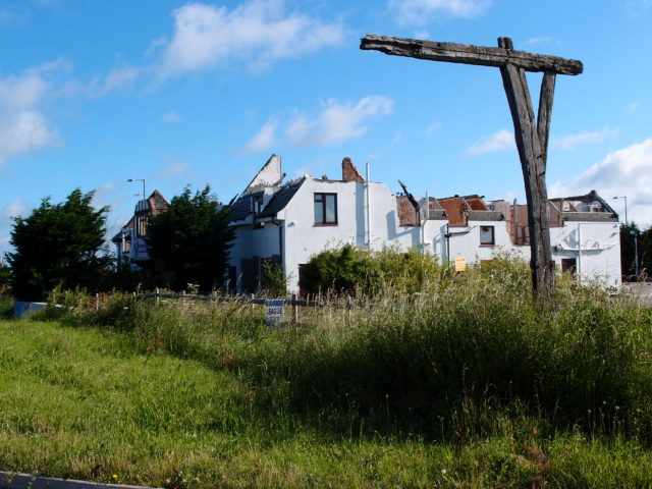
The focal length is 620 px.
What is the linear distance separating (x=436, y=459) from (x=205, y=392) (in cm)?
386

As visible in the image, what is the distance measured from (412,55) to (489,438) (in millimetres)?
4445

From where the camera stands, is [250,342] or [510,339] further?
[250,342]

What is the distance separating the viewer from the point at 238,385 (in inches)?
328

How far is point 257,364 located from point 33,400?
317 cm

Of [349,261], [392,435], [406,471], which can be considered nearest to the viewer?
[406,471]

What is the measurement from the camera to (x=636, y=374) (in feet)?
18.5

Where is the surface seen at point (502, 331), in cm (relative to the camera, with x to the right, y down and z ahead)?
(183, 90, 641)

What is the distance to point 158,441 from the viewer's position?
20.3 ft

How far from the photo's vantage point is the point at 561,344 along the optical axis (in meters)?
6.04

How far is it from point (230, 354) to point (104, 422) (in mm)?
3606

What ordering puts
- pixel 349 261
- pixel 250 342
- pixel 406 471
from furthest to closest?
pixel 349 261, pixel 250 342, pixel 406 471

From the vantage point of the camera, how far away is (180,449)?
5887mm

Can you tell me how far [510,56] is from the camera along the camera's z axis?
25.6 feet

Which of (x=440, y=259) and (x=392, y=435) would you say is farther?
(x=440, y=259)

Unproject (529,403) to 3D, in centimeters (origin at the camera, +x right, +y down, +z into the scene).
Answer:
(197, 154, 599)

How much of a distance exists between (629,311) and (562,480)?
2436 millimetres

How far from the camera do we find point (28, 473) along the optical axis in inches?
221

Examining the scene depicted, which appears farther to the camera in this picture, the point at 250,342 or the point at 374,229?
the point at 374,229

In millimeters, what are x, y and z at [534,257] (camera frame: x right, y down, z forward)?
(2596, 159, 7711)

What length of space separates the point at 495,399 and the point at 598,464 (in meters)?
1.39

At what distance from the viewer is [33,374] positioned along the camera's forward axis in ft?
32.1

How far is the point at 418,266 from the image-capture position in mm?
28938
